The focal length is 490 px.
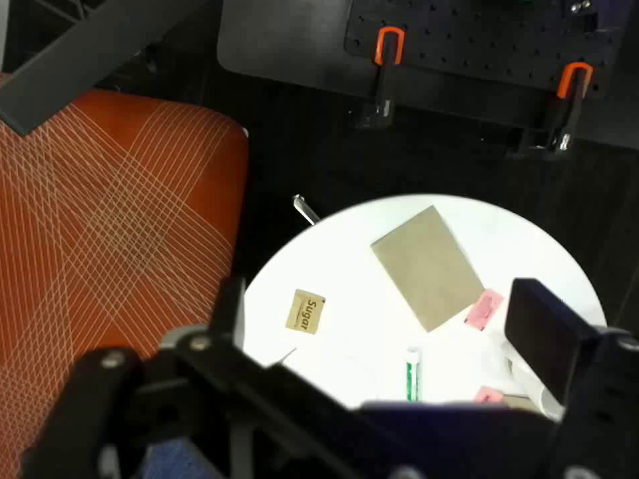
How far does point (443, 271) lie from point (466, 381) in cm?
18.9

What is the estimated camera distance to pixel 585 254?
5.111 ft

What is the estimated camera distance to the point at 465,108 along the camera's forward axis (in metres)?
0.594

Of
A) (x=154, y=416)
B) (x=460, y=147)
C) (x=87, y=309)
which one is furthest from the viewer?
(x=460, y=147)

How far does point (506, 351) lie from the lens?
2.392ft

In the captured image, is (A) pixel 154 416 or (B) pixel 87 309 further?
(B) pixel 87 309

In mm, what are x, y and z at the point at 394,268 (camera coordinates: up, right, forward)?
(-42, 108, 727)

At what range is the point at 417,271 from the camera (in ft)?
2.397

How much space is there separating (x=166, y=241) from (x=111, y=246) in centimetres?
11.1

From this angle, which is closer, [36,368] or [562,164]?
[36,368]

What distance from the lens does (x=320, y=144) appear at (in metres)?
1.403

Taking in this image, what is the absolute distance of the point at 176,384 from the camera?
10.9 centimetres

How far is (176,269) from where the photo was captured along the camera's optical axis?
976mm

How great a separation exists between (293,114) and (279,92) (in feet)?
0.233

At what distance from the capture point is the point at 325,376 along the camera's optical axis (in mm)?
757

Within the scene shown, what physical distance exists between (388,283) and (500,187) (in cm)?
89.5

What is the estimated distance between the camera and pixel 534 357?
14.7 centimetres

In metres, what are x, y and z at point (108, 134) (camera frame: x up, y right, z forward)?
(0.202, -0.403, 0.907)

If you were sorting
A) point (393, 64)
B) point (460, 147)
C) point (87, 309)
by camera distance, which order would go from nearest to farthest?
point (393, 64), point (87, 309), point (460, 147)

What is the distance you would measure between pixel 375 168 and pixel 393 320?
0.763 metres

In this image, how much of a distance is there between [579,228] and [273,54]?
1287 mm

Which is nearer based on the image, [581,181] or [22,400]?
[22,400]

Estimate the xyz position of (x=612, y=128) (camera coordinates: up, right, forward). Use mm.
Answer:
(134, 349, 615)
